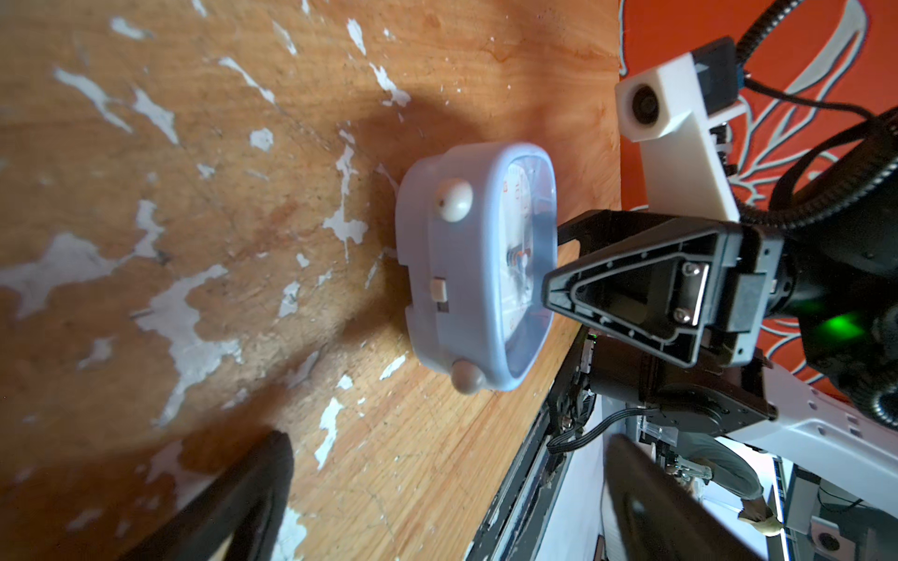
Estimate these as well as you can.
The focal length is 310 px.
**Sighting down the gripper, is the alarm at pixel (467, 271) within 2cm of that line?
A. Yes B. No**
B

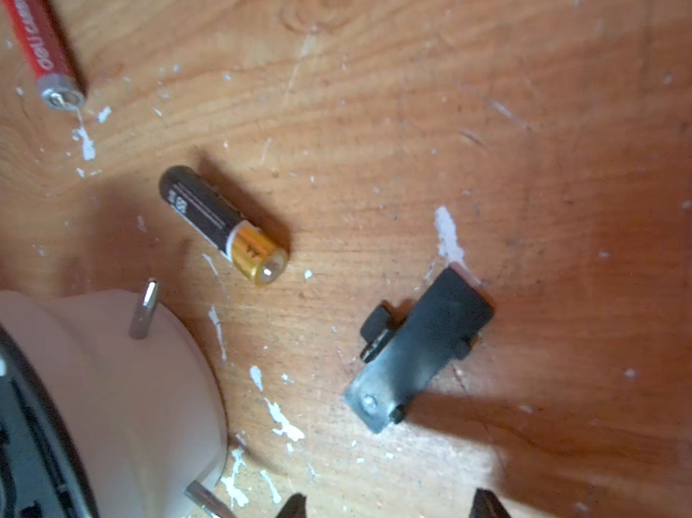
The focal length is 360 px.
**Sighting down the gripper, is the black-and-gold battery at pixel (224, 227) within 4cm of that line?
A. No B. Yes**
A

